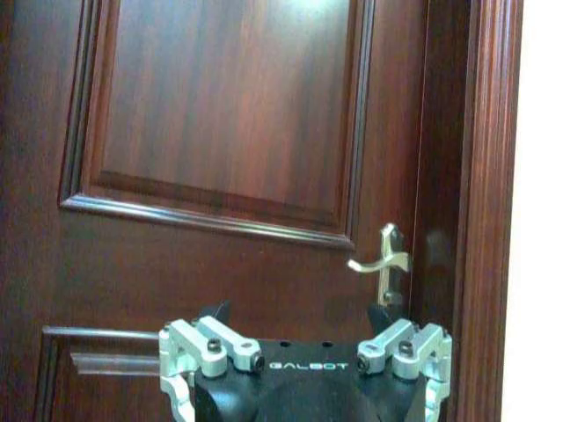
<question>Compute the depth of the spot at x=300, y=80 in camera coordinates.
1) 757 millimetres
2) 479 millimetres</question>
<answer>2) 479 millimetres</answer>
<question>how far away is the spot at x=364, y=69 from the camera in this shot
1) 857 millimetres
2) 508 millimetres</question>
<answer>2) 508 millimetres</answer>
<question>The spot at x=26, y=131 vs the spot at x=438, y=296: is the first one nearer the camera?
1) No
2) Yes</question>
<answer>2) Yes</answer>
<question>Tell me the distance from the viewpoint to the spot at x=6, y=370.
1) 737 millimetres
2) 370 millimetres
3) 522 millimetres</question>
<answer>2) 370 millimetres</answer>
